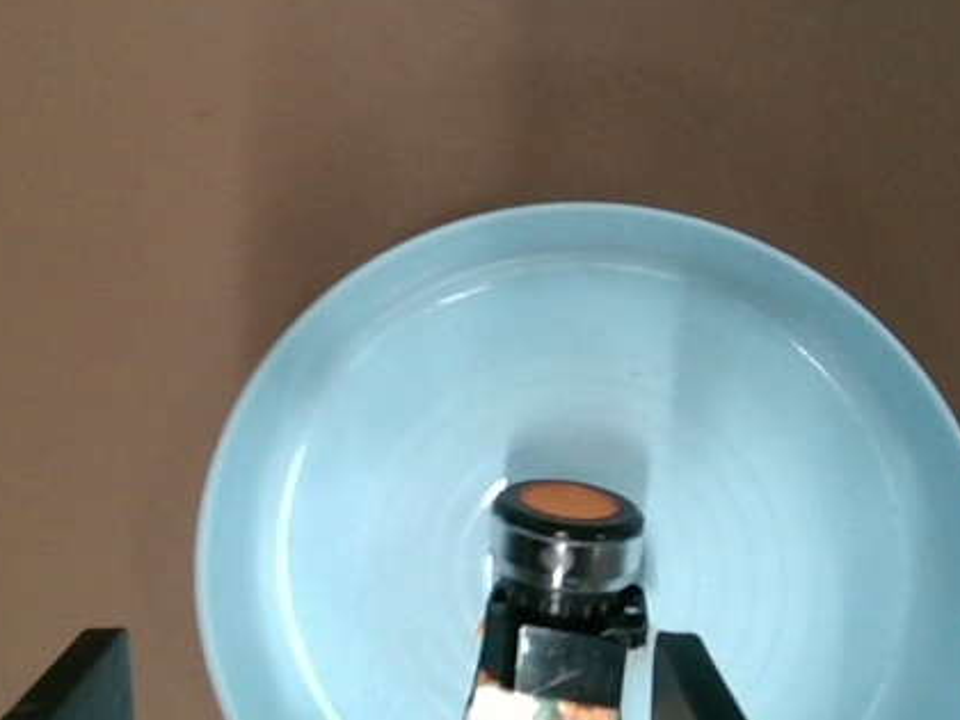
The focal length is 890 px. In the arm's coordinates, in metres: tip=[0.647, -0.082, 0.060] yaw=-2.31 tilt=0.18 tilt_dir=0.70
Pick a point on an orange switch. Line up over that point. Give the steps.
Orange switch: at (561, 636)
Going straight down, the gripper lands at: (449, 578)
Error right in the image ≈ 0.029 m
Error up in the image ≈ -0.003 m
Image right, in the arm's axes = (cos(yaw), sin(yaw)) = (cos(-2.31), sin(-2.31)) = (-0.674, -0.739)
Image up, in the arm's axes = (-sin(yaw), cos(yaw)) = (0.739, -0.674)
Move = error right × image right + error up × image up = 0.029 × (-0.674, -0.739) + (-0.003) × (0.739, -0.674) = (-0.022, -0.019) m
Goal = tip + move = (0.647, -0.082) + (-0.022, -0.019) = (0.625, -0.101) m
Distance to move = √((-0.022)² + (-0.019)²) = 0.029 m
Already lined up (within 0.02 m)? 0.029 ≥ 0.02, so no
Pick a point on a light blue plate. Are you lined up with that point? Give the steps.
Light blue plate: at (808, 451)
Going straight down, the gripper lands at: (449, 578)
Error right in the image ≈ 0.085 m
Error up in the image ≈ 0.033 m
Image right, in the arm's axes = (cos(yaw), sin(yaw)) = (cos(-2.31), sin(-2.31)) = (-0.674, -0.739)
Image up, in the arm's axes = (-sin(yaw), cos(yaw)) = (0.739, -0.674)
Move = error right × image right + error up × image up = 0.085 × (-0.674, -0.739) + 0.033 × (0.739, -0.674) = (-0.033, -0.085) m
Goal = tip + move = (0.647, -0.082) + (-0.033, -0.085) = (0.614, -0.167) m
Distance to move = √((-0.033)² + (-0.085)²) = 0.091 m
Lined up (within 0.02 m)? 0.091 ≥ 0.02, so no
